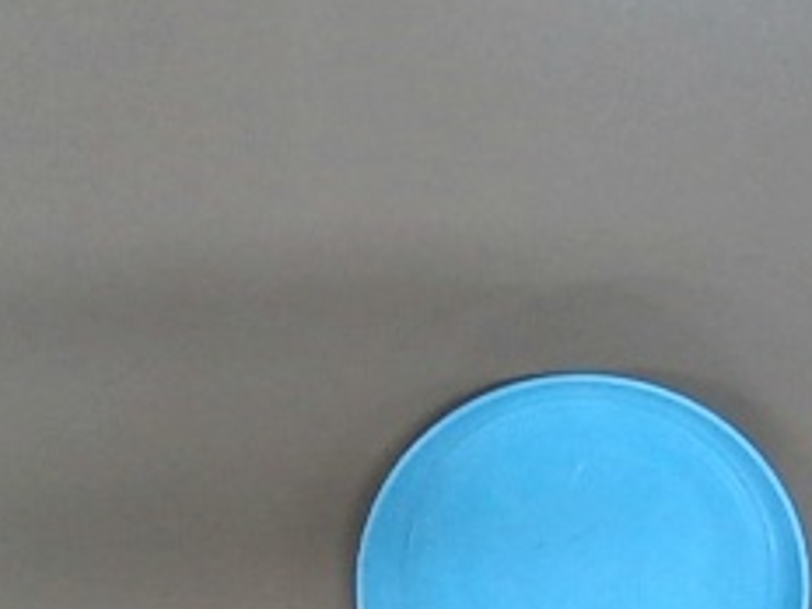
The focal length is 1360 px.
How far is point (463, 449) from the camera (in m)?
0.601
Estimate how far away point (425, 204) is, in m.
0.581
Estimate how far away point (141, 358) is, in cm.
59.9
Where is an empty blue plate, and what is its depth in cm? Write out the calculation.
Pixel: (579, 586)
Endpoints: (355, 588), (810, 588)
Apparent span = 810 - 355 = 455 px
True span ≈ 19.9 cm
Depth = focal length · true span / apparent span = 1360 · 19.9 / 455 = 59.5 cm
